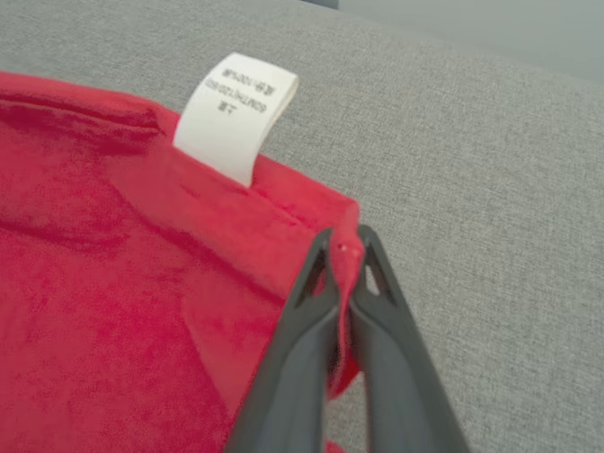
- Say the depth of the point at x=326, y=175. In mm, please.
- about 217 mm
- depth check: the point at x=394, y=319 vs the point at x=219, y=30, which is farther
- the point at x=219, y=30
- the depth at the point at x=182, y=314, in mm?
- about 168 mm
- Looking at this photo, what's the depth of the point at x=164, y=73, in mm?
- about 259 mm
- Tell me the distance from the camera to the point at x=601, y=423. In mm, please.
- about 159 mm
- Estimate how far the point at x=535, y=119 lies from the point at x=326, y=175 in the physical scene. In mm, please.
- about 142 mm
- distance from the point at x=182, y=314 to the point at x=601, y=423, in mm?
- about 160 mm
